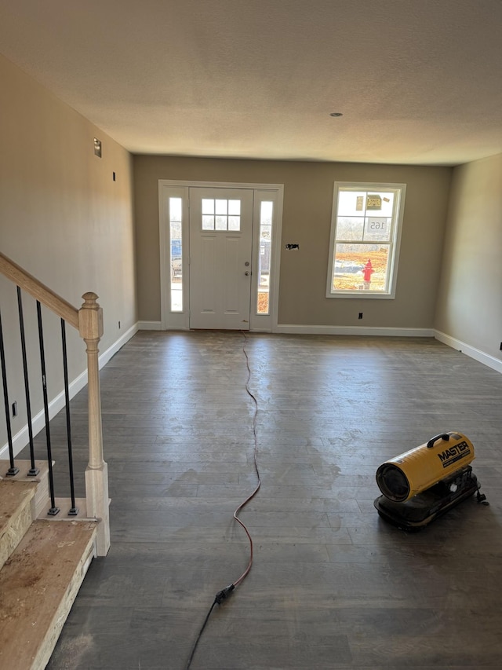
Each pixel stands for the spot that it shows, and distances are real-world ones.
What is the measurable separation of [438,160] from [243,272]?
307 cm

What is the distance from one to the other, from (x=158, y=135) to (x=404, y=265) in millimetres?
3976

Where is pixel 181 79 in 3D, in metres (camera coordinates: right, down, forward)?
(-0.48, -1.75, 2.85)

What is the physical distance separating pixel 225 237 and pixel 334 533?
4.86 metres

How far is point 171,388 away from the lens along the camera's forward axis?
13.3 feet

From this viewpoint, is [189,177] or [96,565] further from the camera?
[189,177]

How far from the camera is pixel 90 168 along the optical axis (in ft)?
13.7

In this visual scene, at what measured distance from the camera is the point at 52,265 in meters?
3.31

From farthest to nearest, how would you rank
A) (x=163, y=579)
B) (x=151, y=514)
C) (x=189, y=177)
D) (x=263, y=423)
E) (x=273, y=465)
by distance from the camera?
(x=189, y=177)
(x=263, y=423)
(x=273, y=465)
(x=151, y=514)
(x=163, y=579)

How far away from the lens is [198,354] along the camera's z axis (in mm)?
5227

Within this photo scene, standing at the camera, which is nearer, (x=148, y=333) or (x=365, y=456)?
(x=365, y=456)

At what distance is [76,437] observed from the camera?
303 centimetres

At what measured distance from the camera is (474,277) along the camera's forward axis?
215 inches

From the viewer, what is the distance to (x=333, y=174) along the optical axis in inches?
238

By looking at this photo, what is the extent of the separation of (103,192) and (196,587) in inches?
163

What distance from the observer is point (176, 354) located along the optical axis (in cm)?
520

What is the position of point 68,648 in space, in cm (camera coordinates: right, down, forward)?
(-65, 112, 149)

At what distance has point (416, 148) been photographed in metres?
4.77

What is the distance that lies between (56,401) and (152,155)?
3976mm

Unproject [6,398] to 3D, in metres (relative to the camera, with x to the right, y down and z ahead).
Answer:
(-1.13, 0.29, 1.91)

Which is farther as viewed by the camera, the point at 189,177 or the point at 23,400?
the point at 189,177

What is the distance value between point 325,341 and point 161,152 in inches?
138

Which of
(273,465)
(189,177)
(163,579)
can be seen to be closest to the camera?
(163,579)
